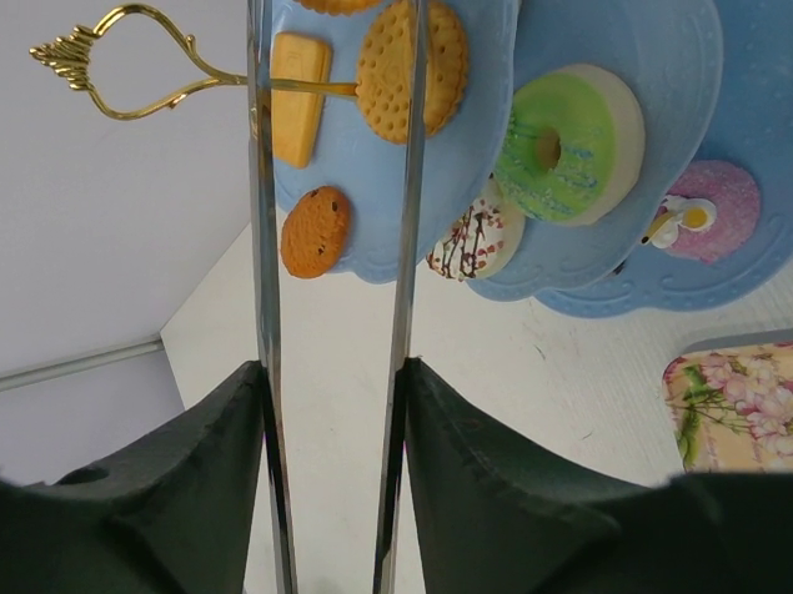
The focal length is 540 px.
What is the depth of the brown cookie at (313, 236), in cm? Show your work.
Physical size ≈ 4.2 cm
Opposite edges: (300, 277), (331, 186)
Apparent size = √((331 - 300)² + (277 - 186)²) = 96 px
Distance from the camera = focal length × physical size / apparent size = 540 × 4.2 / 96 = 23.6 cm
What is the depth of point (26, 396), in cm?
96.3
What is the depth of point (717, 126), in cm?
28.8
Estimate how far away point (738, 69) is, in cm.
27.7
